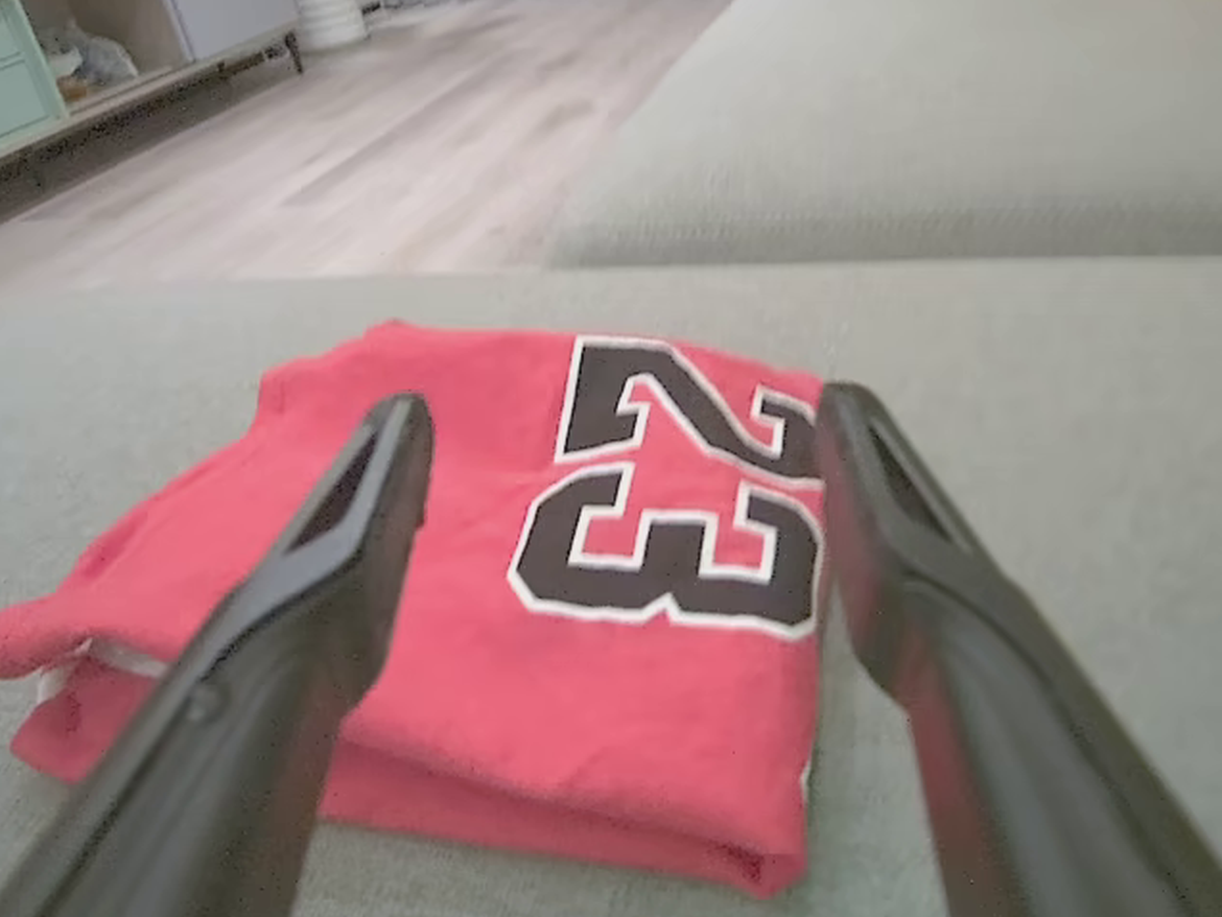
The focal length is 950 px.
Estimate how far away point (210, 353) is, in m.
0.462
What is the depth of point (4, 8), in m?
2.103
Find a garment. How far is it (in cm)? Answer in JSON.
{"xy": [578, 728], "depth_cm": 20.1}
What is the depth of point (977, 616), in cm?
7.5
